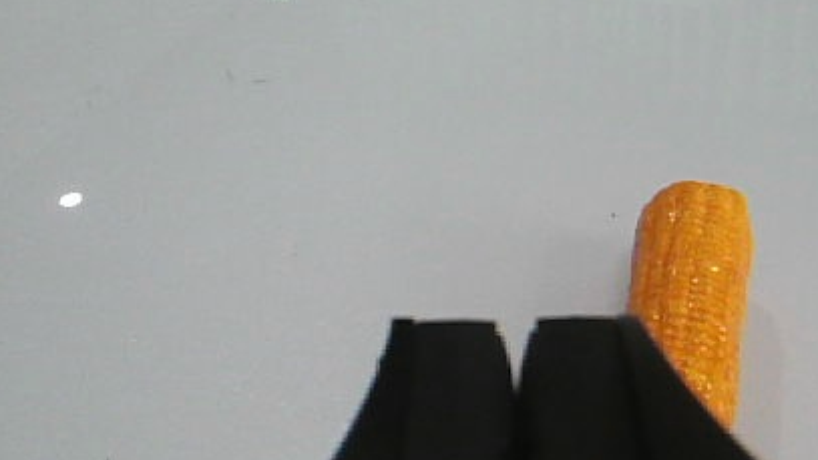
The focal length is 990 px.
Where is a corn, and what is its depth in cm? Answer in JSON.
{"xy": [692, 288], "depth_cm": 33.6}
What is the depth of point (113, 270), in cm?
41.2
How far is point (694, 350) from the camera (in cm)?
31.5
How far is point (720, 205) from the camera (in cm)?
37.2
